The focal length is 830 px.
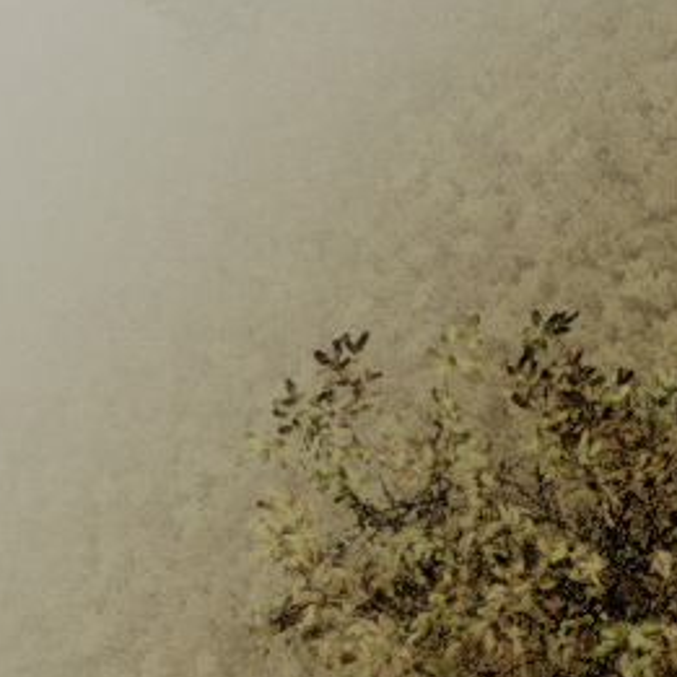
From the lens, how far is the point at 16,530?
57.4 feet

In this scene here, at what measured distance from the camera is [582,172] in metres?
11.5

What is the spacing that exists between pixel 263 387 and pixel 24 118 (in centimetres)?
3092

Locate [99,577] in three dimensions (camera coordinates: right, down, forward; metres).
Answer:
(-3.63, 3.80, 14.18)

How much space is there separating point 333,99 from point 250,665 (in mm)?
13879

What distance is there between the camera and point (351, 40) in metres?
23.0

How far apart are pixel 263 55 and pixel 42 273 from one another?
9.28 m

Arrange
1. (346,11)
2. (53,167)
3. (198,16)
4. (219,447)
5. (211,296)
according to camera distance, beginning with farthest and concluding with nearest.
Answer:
(53,167) > (198,16) > (346,11) > (211,296) > (219,447)

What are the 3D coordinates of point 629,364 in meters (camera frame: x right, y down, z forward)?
(3.29, 0.29, 8.91)

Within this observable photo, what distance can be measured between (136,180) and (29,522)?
43.6 ft

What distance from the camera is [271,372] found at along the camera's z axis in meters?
14.1

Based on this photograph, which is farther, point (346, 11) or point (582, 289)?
point (346, 11)

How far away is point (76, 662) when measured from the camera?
13019mm

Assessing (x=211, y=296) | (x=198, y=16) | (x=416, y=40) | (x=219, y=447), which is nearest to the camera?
(x=219, y=447)

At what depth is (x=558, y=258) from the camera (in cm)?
1105

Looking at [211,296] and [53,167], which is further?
[53,167]

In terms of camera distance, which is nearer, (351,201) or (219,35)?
(351,201)

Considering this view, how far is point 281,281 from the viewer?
1598cm

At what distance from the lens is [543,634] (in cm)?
430

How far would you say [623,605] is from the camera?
4.59 m

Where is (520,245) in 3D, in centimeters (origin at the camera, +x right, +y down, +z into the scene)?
(267, -136, 1175)

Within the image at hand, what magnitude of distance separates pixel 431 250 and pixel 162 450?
6.15m

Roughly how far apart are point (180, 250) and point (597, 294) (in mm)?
13132
